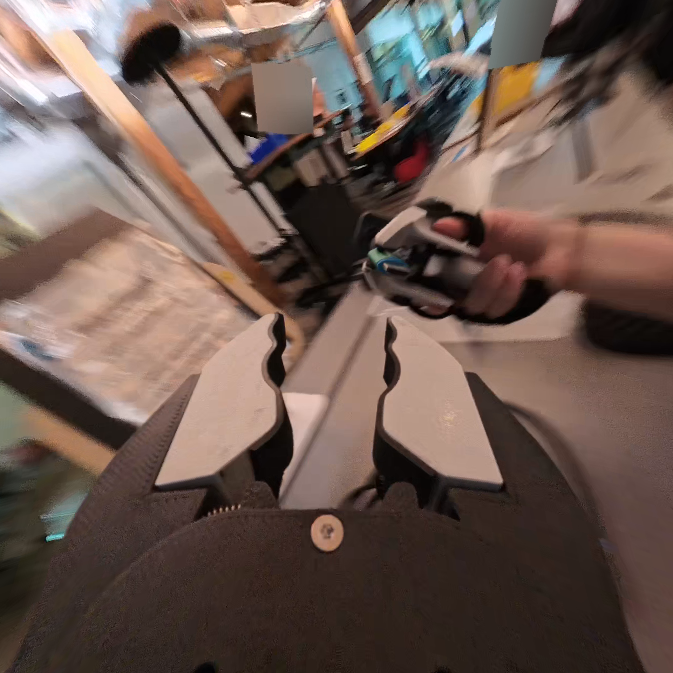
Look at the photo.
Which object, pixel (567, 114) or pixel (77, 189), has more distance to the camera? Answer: Pixel (77, 189).
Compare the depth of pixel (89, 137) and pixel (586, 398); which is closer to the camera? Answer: Pixel (586, 398).
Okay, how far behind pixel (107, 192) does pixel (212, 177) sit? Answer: Approx. 1.6 meters.
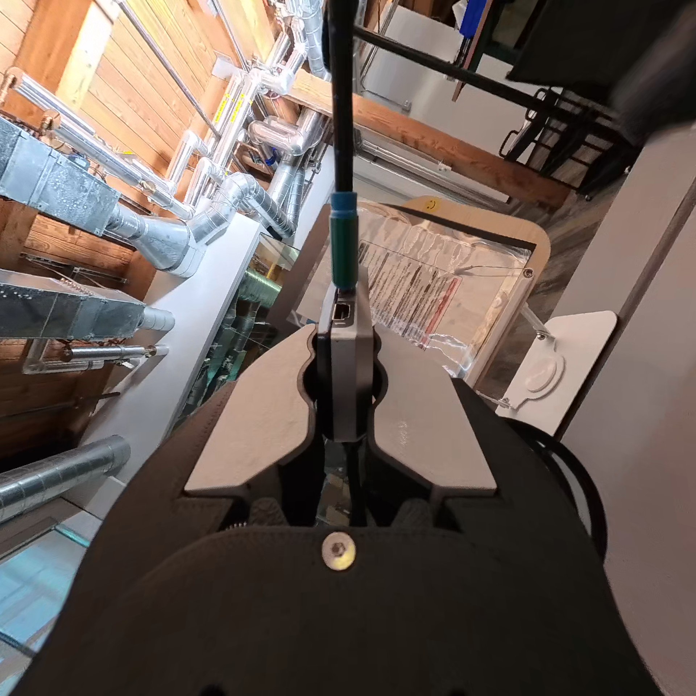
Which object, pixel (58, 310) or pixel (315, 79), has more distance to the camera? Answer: Pixel (315, 79).
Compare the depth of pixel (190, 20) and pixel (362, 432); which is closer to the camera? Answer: Pixel (362, 432).
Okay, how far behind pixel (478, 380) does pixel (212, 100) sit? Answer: Approx. 2.4 meters.
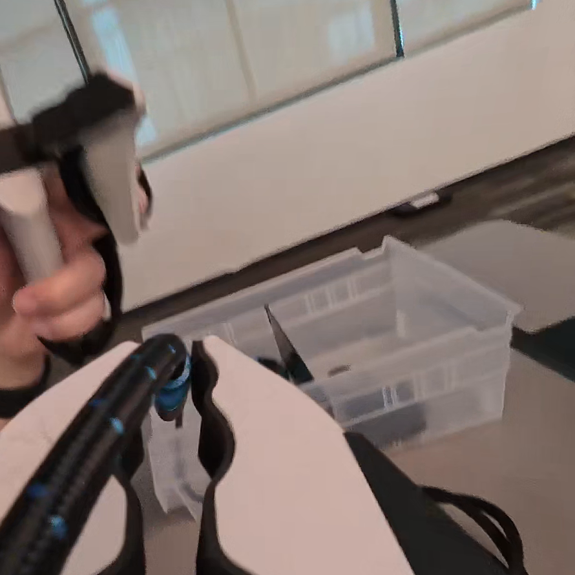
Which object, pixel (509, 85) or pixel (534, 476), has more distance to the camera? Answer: Pixel (509, 85).
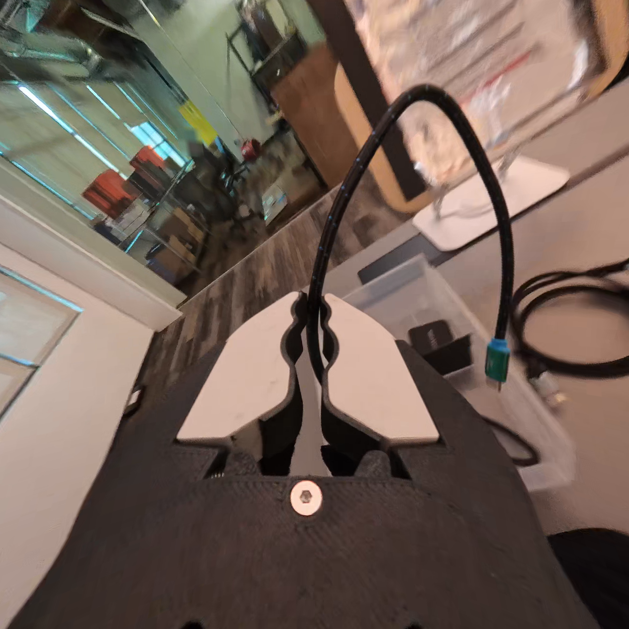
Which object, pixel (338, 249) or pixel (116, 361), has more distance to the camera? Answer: Pixel (116, 361).
